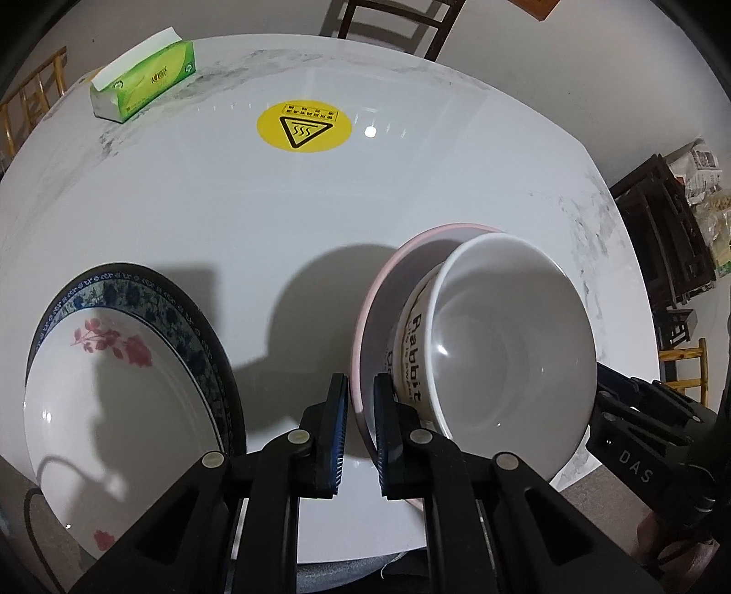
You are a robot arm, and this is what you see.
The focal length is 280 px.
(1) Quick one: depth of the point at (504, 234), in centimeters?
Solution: About 11.6 centimeters.
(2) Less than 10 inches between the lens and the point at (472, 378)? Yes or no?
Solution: Yes.
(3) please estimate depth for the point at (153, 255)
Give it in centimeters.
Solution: About 16.6 centimeters.
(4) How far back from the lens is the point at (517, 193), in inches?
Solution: About 11.5 inches.
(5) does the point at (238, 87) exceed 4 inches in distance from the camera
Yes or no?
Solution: Yes.
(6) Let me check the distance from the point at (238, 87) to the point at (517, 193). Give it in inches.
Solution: About 14.7 inches.
